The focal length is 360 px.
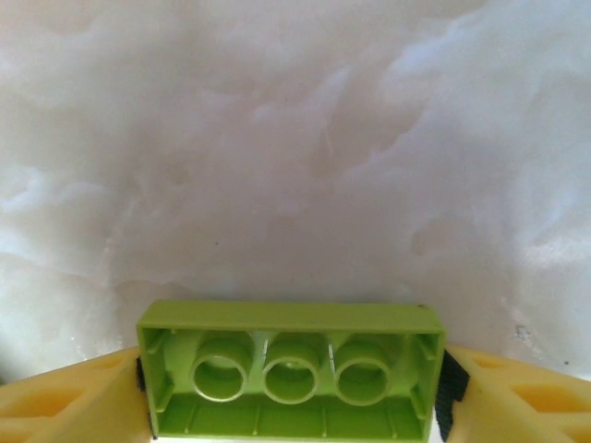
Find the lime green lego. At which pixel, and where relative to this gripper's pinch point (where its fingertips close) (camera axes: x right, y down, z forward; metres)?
[291,318], offset (-0.002, -0.015, -0.015)

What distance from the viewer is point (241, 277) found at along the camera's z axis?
87 millimetres

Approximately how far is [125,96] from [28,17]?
0.073 ft

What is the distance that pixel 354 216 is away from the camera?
0.266ft

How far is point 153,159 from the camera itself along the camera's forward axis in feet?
0.256

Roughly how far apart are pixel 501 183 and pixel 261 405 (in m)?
0.076

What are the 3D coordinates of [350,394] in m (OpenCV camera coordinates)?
(0.013, 0.039, 0.083)

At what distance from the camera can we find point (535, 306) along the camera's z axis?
3.43 inches

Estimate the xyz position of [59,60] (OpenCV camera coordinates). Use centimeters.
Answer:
(-4.7, -3.3, 7.2)

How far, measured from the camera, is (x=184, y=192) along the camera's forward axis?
80mm

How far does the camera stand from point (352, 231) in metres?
0.082

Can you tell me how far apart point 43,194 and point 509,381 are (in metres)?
0.106

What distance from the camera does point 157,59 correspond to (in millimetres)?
72

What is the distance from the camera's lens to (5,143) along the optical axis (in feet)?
0.255

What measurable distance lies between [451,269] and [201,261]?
0.191 feet
